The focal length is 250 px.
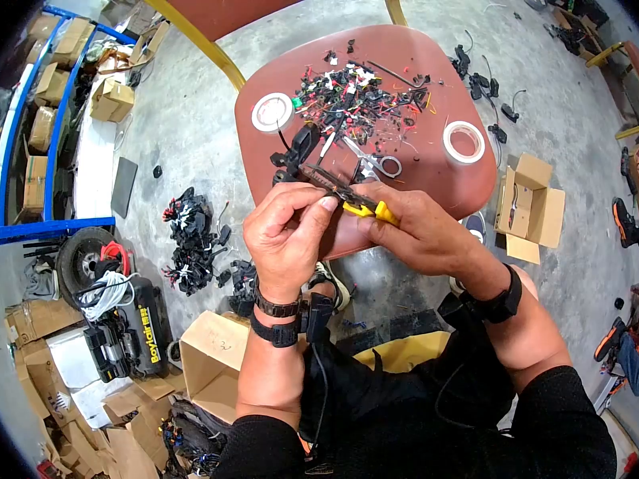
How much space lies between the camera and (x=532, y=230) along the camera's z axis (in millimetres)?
587

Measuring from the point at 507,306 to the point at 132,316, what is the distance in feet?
4.082

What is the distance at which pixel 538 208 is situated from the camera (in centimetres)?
56.4

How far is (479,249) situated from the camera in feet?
0.690

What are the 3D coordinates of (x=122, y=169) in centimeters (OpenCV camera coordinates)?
(-121.0, -43.1, 109.8)

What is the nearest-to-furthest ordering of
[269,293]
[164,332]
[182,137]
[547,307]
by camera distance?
[269,293]
[547,307]
[182,137]
[164,332]

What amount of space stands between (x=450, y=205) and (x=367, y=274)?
52.6cm

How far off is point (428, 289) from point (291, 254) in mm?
659

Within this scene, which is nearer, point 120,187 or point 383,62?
point 383,62

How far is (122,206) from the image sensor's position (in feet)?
3.659

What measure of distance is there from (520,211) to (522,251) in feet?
0.645

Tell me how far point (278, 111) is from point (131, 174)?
125.7 centimetres

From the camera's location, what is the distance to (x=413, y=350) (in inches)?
19.93

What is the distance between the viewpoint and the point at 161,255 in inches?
41.44

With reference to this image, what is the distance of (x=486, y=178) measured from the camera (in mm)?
284

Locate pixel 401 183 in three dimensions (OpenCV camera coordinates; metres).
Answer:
(0.110, -0.076, 0.314)

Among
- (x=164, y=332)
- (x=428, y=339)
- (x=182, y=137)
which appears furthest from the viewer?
(x=164, y=332)

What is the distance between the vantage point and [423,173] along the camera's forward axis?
30.5 centimetres

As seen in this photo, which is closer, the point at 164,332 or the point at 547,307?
the point at 547,307

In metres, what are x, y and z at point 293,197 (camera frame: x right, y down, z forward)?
(-0.023, -0.038, 0.221)

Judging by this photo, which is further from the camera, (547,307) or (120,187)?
(120,187)

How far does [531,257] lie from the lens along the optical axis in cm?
52.3

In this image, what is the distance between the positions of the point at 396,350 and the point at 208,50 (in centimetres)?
78.2
